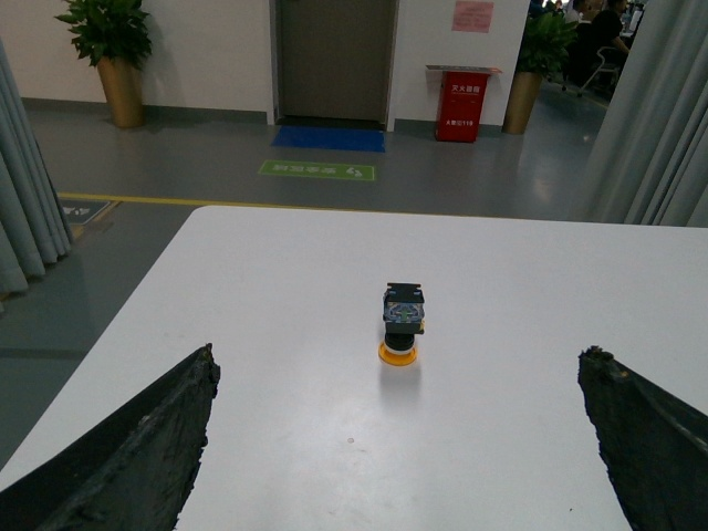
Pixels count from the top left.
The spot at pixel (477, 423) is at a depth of 36.8 centimeters.
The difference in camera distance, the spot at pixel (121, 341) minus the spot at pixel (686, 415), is 36.4 centimeters.
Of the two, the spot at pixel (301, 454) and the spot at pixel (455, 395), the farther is the spot at pixel (455, 395).
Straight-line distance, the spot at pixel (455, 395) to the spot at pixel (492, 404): 3.3 centimeters.
